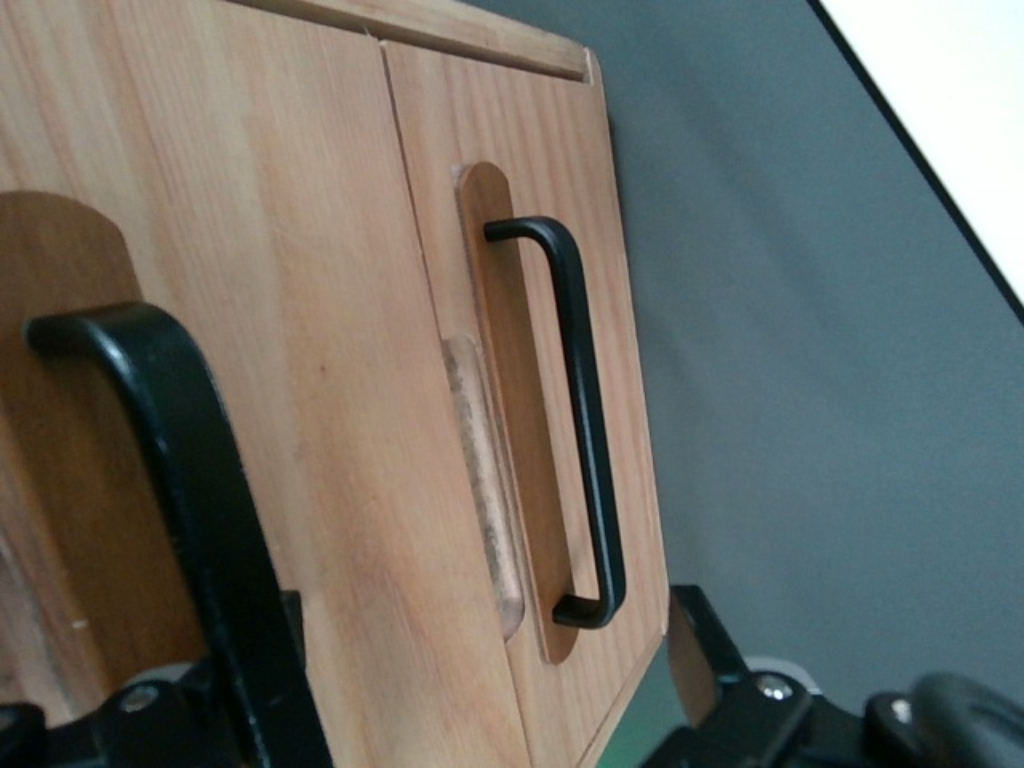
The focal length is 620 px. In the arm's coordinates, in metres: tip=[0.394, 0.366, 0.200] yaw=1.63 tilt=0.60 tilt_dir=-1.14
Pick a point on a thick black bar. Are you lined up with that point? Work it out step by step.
Thick black bar: pixel (176, 464)
Spot straight below the gripper: (721, 365)
Error right in the picture ≈ -0.016 m
Error up in the picture ≈ 0.058 m, after correcting for the viewing angle (in raw pixels, the point is below the landing spot)
Picture right, in the arm's axes = (cos(yaw), sin(yaw)) = (cos(1.63), sin(1.63)) = (-0.059, 0.998)
Picture up, in the arm's axes = (-sin(yaw), cos(yaw)) = (-0.998, -0.059)
Move = error right · picture right + error up · picture up = -0.016 · (-0.059, 0.998) + 0.058 · (-0.998, -0.059) = (-0.057, -0.019) m
Goal = tip + move = (0.394, 0.366) + (-0.057, -0.019) = (0.337, 0.347) m
Distance to move = √((-0.057)² + (-0.019)²) = 0.060 m
Lined up (within 0.02 m)? 0.060 ≥ 0.02, so no
